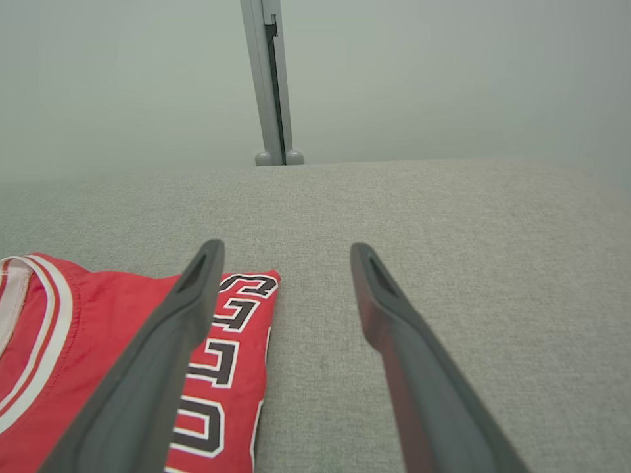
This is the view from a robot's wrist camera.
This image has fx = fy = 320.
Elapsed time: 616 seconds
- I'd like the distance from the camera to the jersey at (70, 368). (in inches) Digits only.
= 7.2
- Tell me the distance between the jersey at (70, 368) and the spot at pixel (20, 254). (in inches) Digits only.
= 7.8
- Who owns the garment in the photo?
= The photo can't show who owns it.
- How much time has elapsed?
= 616 seconds
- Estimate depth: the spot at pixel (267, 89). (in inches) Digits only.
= 24.4
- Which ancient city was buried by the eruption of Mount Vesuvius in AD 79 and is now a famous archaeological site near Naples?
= Pompeii was buried by the eruption of Mount Vesuvius in AD 79.
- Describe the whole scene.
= A red garment with white trim and black-and-white lettering lies folded at the left of a grey, fabric-like surface. Two dark gripper fingers reach in from the bottom, and a grey metal post stands at the back against a pale background.
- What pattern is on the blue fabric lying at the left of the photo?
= The fabric is red, not blue.
